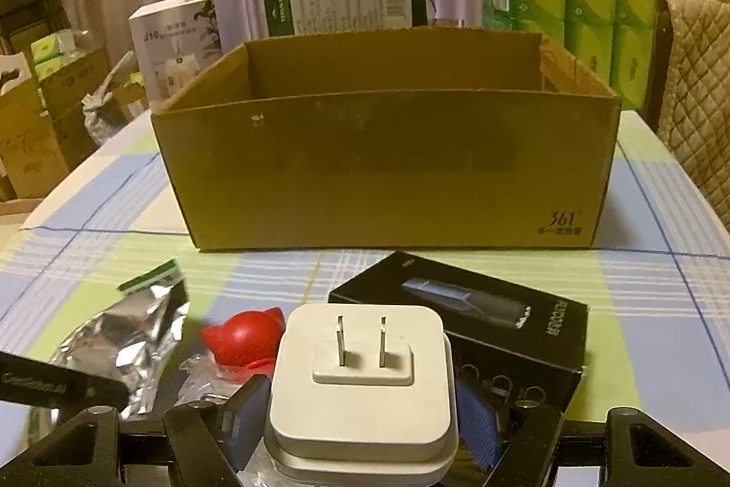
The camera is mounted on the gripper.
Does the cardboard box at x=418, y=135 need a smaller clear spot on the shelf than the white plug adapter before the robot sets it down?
No
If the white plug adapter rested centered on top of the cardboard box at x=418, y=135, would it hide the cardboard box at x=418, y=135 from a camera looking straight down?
No
